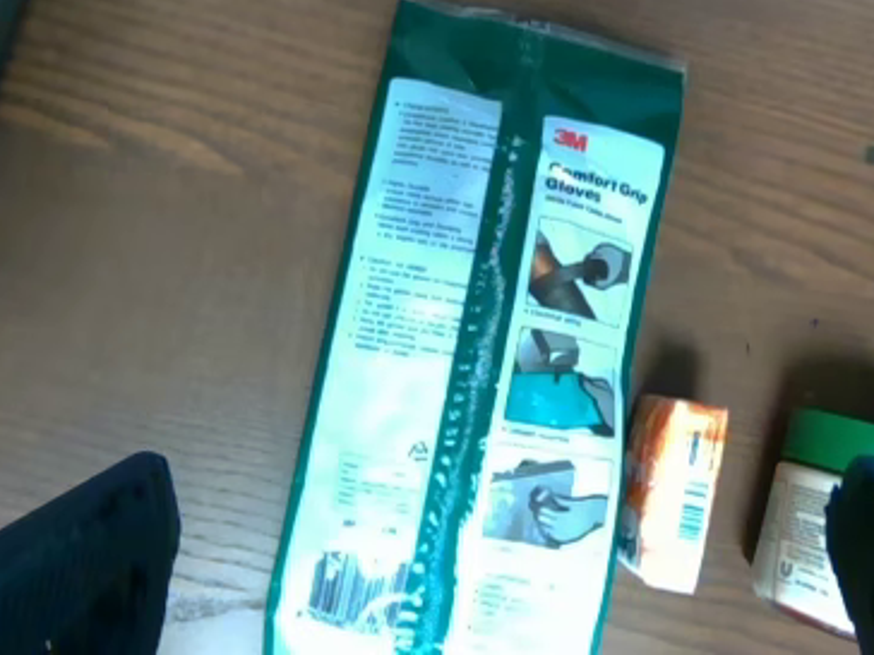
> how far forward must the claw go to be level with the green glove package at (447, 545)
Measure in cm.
About 15.2 cm, forward only.
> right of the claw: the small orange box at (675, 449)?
yes
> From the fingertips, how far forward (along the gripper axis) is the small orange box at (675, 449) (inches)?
About 7.0 in, forward only.
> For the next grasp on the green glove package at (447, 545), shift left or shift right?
Looks like left.
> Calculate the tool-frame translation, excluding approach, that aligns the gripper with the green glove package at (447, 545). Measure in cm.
Move the gripper 2.0 cm left and 18.0 cm down.
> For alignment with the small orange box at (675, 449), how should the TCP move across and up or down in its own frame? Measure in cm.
The in-plane displacement from the gripper axis to the small orange box at (675, 449) amounts to 7.4 cm right and 15.3 cm down.
